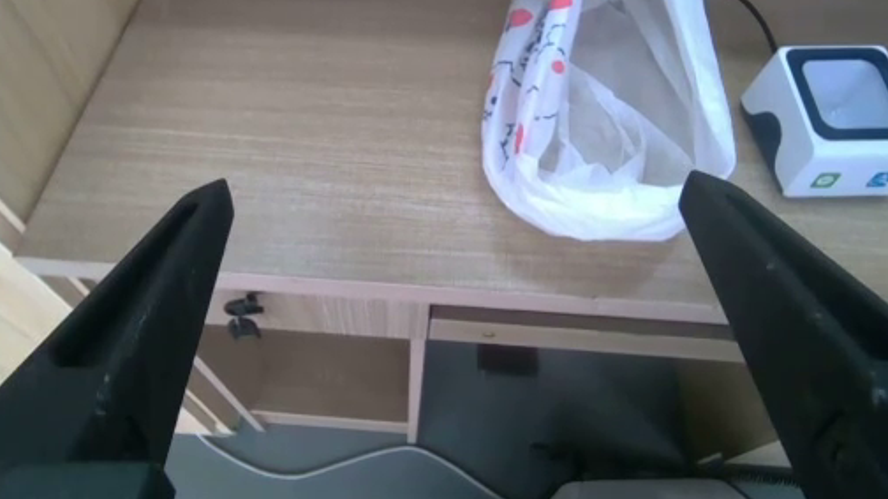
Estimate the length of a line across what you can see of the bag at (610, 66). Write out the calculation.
Real span ≈ 16.9 cm
Edge pixels: (494, 66), (717, 66)
Apparent span = 717 - 494 = 223 px
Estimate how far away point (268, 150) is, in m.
0.495
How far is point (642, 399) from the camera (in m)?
1.092
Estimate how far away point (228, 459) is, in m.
1.041
